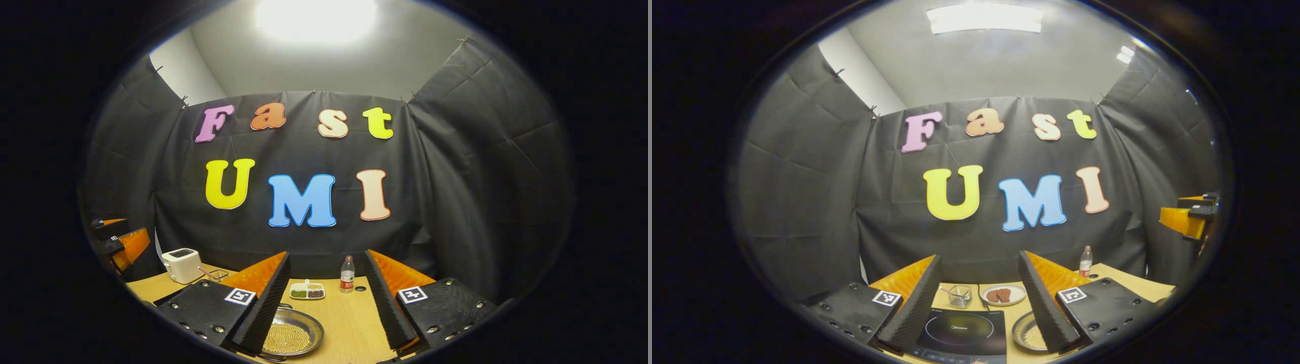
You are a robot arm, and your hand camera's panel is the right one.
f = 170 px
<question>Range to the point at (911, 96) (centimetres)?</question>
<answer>Around 255.2 centimetres.</answer>
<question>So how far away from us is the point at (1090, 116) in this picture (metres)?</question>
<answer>Roughly 1.008 metres.</answer>
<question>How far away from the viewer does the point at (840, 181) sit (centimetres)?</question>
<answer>Its depth is about 76.8 centimetres.</answer>
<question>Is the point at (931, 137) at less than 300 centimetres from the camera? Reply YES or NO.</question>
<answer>YES</answer>
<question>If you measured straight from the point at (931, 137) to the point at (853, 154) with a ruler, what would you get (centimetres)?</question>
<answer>Straight line: 61.0 centimetres.</answer>
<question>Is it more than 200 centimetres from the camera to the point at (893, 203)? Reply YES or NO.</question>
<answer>NO</answer>
